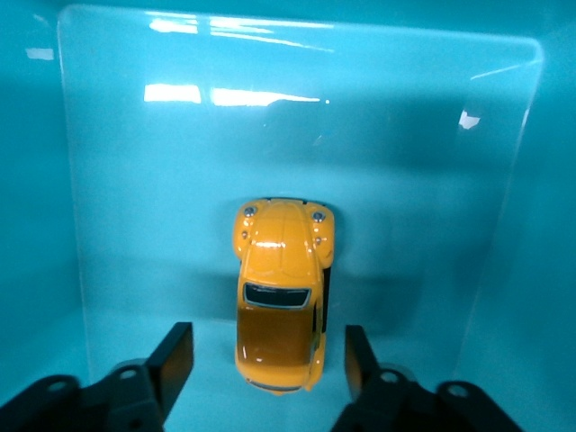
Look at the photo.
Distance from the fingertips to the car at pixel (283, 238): 5 cm.
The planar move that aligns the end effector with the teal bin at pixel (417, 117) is 7 cm right and 11 cm up.
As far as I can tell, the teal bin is 16 cm from the camera.
